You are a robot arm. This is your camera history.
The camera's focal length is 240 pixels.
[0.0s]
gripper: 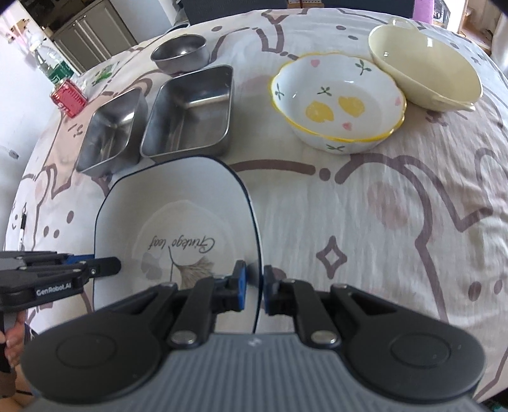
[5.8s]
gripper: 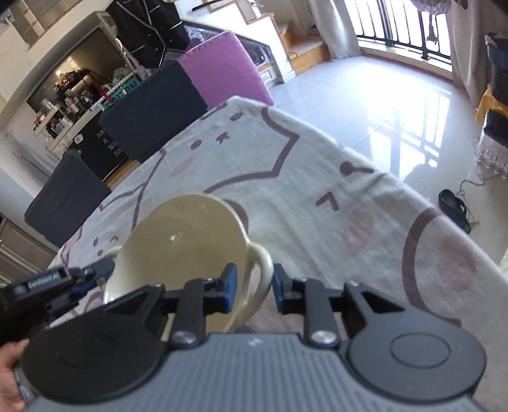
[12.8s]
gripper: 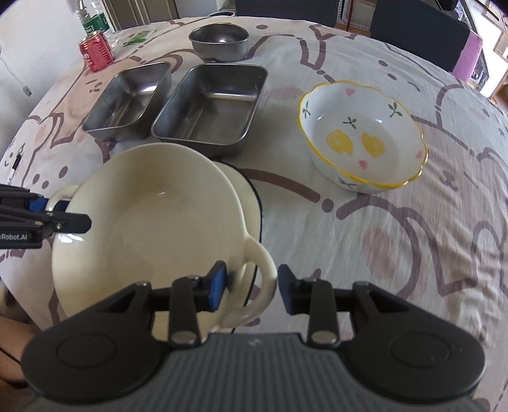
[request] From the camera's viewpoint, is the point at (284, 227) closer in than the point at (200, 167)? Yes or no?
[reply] No.
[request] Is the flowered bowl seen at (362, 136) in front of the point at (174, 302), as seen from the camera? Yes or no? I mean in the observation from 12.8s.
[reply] No.
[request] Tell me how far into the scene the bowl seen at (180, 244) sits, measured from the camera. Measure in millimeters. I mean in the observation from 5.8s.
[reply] 192 millimeters.
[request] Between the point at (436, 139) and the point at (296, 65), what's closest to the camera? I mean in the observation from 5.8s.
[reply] The point at (436, 139).
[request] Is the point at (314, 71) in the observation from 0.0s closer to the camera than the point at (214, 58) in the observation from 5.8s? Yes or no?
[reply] Yes.
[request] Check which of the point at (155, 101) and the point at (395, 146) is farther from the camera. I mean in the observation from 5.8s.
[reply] The point at (395, 146).
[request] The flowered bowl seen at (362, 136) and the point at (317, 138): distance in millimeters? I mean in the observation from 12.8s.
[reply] 57 millimeters.
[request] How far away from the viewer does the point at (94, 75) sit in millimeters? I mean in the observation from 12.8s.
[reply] 375 millimeters.
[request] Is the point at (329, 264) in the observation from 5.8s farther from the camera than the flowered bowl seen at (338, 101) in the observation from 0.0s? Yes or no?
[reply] No.
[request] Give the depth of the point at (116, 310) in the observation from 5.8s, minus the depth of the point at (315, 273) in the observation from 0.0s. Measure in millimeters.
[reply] -136 millimeters.
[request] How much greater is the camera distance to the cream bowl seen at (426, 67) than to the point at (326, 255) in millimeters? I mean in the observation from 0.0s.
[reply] 48 millimeters.
